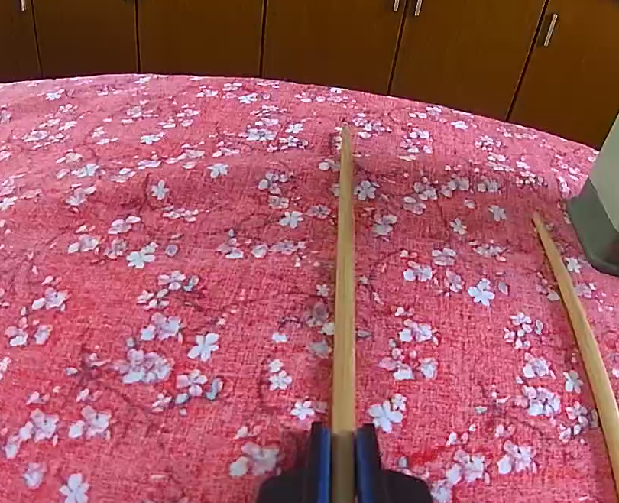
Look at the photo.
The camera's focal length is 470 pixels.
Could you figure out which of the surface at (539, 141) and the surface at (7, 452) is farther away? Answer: Probably the surface at (539, 141).
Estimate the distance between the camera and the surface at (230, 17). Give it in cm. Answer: Approximately 120.4 cm.
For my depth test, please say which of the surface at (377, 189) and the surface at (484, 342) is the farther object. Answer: The surface at (377, 189), by depth.
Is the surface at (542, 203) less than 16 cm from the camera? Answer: No
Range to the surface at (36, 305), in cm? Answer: 14.7 cm, roughly.
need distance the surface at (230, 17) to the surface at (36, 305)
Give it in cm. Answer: About 126.6 cm apart.
